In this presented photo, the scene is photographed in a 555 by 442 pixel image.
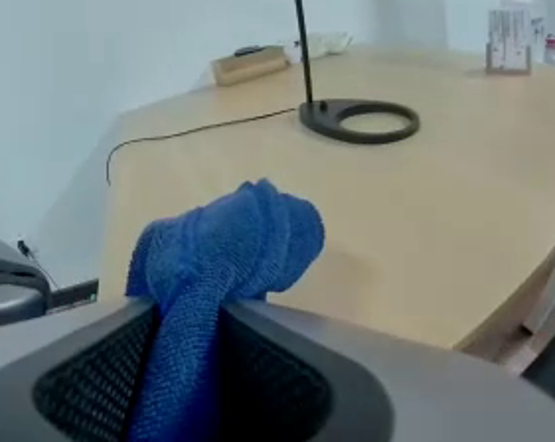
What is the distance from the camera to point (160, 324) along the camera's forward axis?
0.10 m

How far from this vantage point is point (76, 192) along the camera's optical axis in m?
0.95

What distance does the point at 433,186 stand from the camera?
324mm

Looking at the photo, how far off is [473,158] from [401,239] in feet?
0.57

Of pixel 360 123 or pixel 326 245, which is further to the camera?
pixel 360 123

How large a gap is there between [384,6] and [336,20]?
0.28 meters

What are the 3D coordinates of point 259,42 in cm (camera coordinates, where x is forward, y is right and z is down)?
(97.2, -3.9, -64.6)

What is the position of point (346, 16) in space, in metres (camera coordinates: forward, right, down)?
(1.083, 0.332, -0.820)

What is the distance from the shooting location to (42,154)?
2.692ft

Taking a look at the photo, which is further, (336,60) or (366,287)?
(336,60)

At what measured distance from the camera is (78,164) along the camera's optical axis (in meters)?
0.90

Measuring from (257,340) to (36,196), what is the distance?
1.19 m

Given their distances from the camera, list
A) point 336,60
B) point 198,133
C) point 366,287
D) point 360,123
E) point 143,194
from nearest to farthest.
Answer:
1. point 366,287
2. point 143,194
3. point 360,123
4. point 198,133
5. point 336,60

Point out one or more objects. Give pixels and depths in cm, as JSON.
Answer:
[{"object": "cloth", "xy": [212, 247], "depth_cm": 11.2}]

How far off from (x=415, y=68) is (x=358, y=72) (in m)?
0.15

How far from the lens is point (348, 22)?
1.10 m

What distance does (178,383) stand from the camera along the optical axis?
0.305 feet

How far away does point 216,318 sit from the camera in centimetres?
10.3
